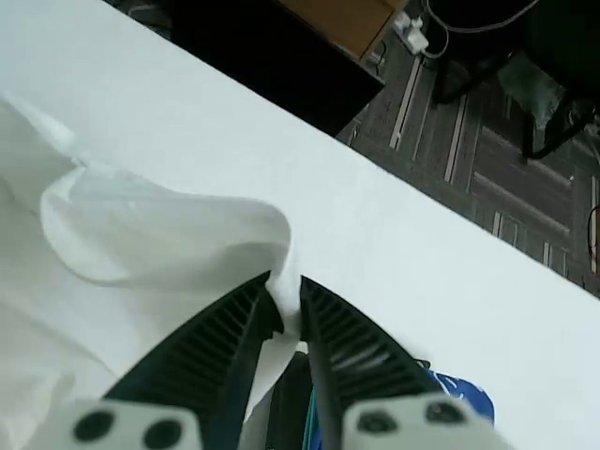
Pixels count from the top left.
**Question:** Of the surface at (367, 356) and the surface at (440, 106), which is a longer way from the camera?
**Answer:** The surface at (440, 106).

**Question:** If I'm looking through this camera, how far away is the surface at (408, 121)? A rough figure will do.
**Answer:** 156 centimeters.

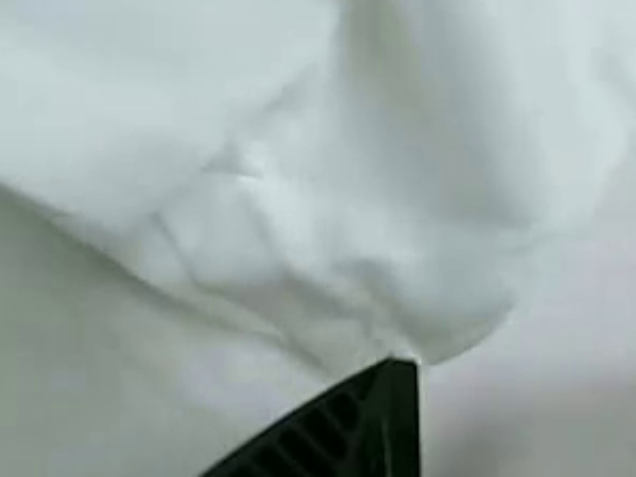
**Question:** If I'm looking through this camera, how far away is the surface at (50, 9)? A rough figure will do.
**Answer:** 15 centimeters.

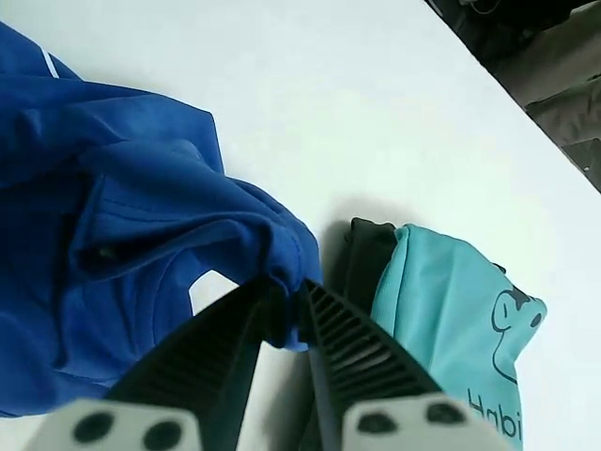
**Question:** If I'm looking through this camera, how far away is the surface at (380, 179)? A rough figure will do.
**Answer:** 31 centimeters.

